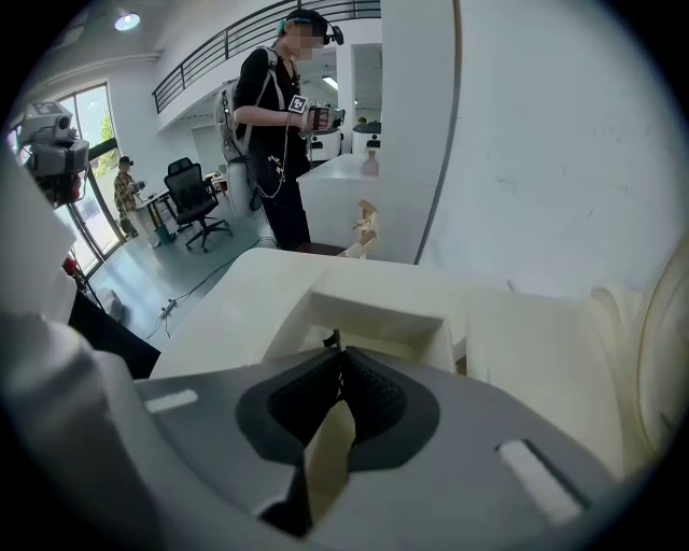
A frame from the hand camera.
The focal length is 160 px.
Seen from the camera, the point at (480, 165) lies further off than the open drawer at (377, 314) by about 185 mm.
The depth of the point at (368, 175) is 674 mm.
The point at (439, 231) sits 610 mm from the camera.
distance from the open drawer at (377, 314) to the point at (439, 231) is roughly 646 mm
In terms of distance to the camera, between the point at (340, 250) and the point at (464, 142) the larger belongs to the point at (340, 250).
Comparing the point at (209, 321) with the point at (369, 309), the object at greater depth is the point at (209, 321).
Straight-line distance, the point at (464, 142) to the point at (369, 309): 626 mm.
